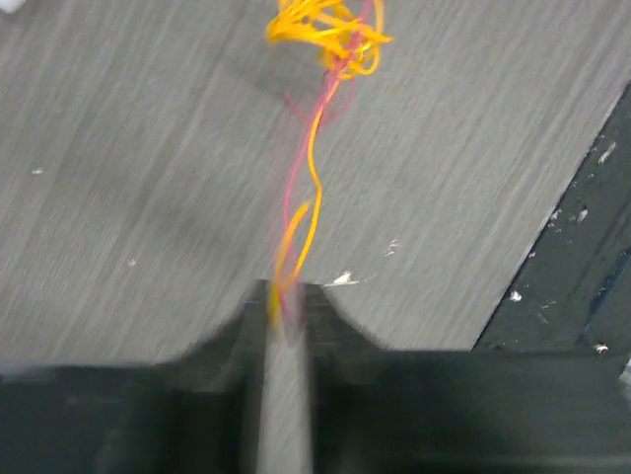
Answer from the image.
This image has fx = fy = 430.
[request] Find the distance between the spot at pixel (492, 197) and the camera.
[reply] Approximately 0.274 meters
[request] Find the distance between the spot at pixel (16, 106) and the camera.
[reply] Approximately 0.230 meters
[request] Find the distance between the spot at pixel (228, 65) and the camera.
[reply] Approximately 0.243 meters
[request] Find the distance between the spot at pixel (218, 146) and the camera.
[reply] Approximately 0.247 meters
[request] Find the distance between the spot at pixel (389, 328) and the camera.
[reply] Approximately 0.275 meters
